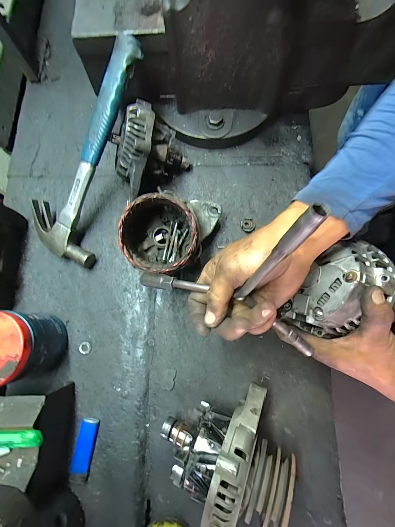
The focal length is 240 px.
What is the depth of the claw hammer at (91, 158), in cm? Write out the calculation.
Edges: (119, 34), (67, 258)
Real span across the line of sight ≈ 35.6 cm
Span in pixels = sqrt((119 - 67)^2 + (258 - 34)^2) = 230 px
Depth = focal length * real span / span in pixels = 240 * 35.6 / 230 = 37.1 cm
